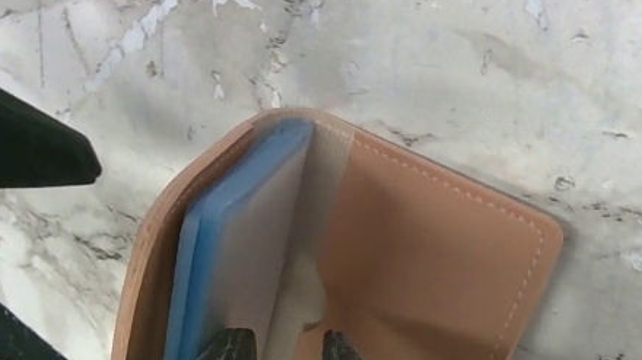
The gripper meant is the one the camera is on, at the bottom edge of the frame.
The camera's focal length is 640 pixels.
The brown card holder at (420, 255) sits 4 centimetres from the gripper's fingertips.
